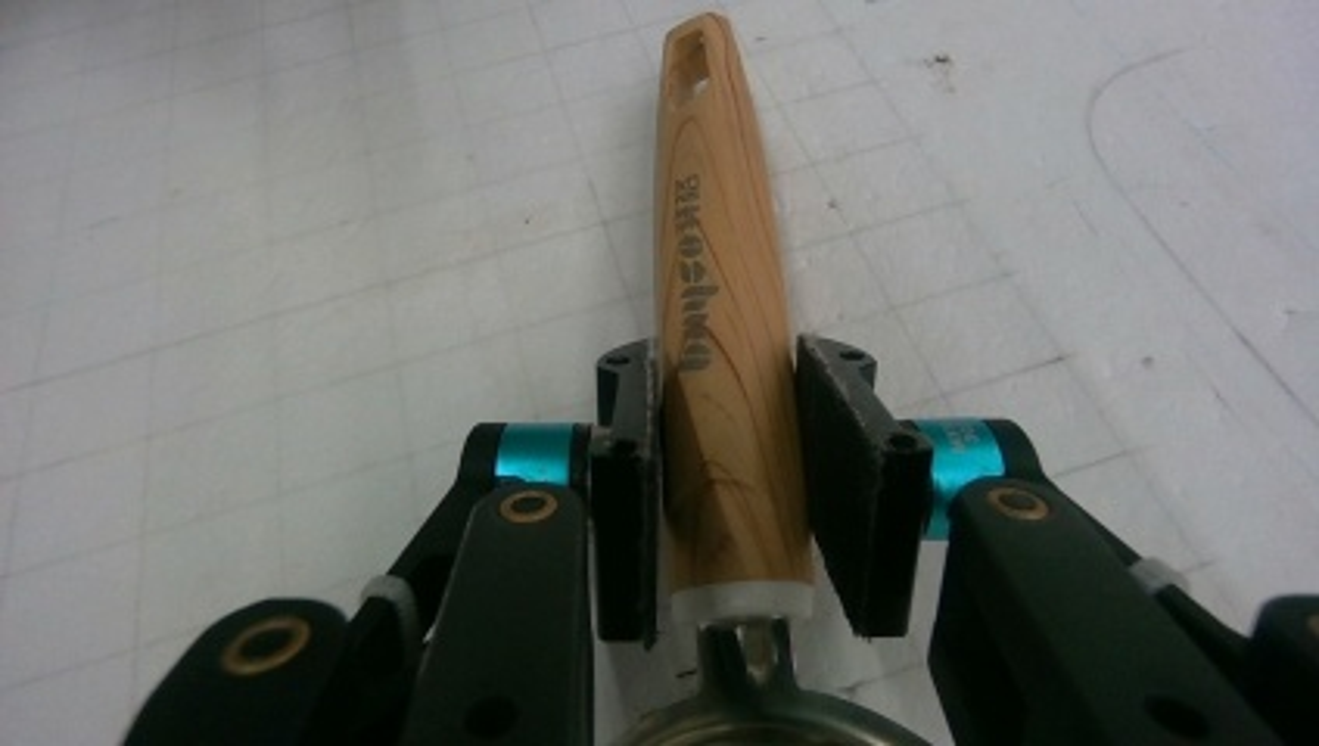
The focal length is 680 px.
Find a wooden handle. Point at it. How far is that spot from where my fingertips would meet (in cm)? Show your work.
Where the fingertips would meet: at (714, 411), depth ≈ 11.2 cm
Wooden handle: at (735, 495), depth ≈ 8.2 cm
Forward = object depth − fingertip depth = 8.2 − 11.2 = -3.0 cm
Right of the fingertips ≈ 0.0 cm
Down from the fingertips ≈ 0.8 cm
Distance = √(forward² + right² + down²) = √((-3.0)² + 0.0² + 0.8²) = 3.1 cm
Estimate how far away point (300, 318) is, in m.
0.139
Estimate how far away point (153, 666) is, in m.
0.109
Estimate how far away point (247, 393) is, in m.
0.131
